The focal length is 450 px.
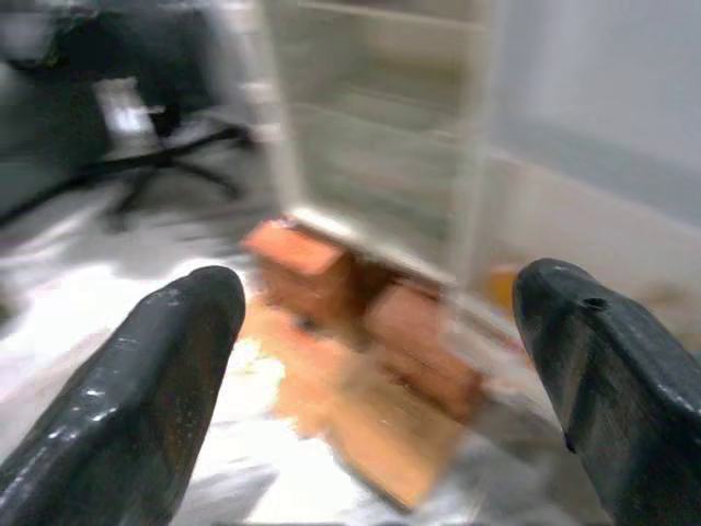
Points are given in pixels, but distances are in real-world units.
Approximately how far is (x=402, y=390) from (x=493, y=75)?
684 millimetres

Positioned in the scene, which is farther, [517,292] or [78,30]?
[78,30]

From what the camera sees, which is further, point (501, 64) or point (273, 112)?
point (273, 112)

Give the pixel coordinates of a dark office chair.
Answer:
(153, 152)

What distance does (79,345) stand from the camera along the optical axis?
3.442 feet

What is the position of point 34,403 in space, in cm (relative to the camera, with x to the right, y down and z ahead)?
(-68.5, 30.5, 94.6)

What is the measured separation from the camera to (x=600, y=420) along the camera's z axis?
0.230 feet

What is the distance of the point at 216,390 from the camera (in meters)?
0.088

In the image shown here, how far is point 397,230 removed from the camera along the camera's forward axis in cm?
89.8

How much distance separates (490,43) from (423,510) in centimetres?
74.8

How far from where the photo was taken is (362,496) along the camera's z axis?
2.606 ft

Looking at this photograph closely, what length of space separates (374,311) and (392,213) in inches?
8.30

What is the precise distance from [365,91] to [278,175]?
0.800 feet

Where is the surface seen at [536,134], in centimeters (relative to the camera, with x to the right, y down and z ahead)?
(18.2, -12.7, 44.0)

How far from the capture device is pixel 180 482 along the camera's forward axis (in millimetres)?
72

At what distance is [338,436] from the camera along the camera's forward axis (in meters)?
0.845

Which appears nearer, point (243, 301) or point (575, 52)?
point (243, 301)

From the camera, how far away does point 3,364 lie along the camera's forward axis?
102.6cm
